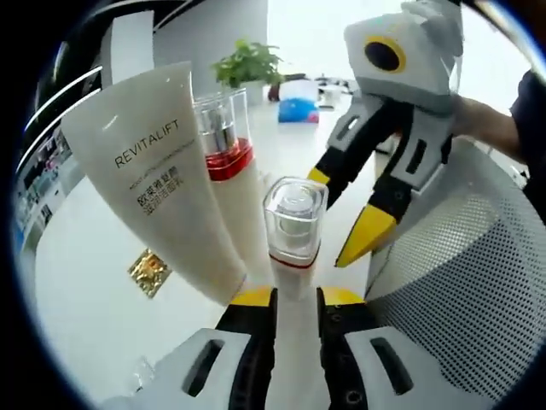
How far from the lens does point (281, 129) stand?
1.579ft

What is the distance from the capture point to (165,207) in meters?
0.062

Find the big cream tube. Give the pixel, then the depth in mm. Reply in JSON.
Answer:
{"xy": [162, 171], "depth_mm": 57}

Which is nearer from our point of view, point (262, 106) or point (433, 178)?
point (433, 178)

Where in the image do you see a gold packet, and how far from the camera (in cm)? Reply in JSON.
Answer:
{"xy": [147, 272], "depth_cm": 16.8}

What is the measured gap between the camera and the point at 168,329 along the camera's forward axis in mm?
125

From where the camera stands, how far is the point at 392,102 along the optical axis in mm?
103

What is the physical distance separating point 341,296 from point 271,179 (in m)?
0.240

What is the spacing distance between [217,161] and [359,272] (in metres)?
0.174

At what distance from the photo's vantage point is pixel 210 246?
3.64 inches

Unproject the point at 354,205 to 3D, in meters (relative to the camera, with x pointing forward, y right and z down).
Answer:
(0.256, 0.093, -0.007)

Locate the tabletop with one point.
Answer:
(94,290)

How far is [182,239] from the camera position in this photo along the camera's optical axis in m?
0.073

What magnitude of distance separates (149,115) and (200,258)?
0.074 meters

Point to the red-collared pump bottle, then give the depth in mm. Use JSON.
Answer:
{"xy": [226, 145], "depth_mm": 96}

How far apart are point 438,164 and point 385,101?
6.4 cm

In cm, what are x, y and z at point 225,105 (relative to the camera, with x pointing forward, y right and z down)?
(8.0, -3.5, -5.5)

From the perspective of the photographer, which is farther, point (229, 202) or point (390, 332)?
point (229, 202)

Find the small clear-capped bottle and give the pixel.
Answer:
(294, 224)

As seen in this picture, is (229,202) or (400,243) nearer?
(229,202)

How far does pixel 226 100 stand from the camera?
78mm

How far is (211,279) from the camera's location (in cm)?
10.0
